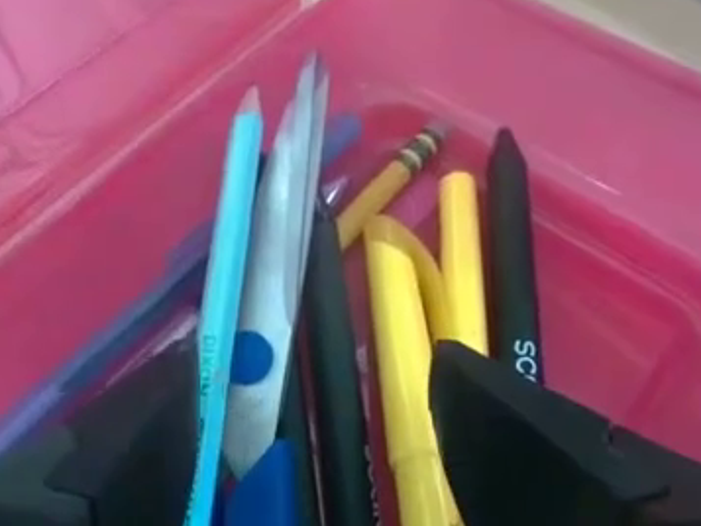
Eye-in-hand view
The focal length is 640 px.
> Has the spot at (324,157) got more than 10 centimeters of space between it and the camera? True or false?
True
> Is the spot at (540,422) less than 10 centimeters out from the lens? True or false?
True
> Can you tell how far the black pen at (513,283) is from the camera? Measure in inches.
About 5.4 inches
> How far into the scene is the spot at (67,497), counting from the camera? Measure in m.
About 0.054 meters
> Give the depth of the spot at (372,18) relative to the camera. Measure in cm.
About 17.2 centimeters
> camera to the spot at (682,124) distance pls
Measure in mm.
About 155 millimeters
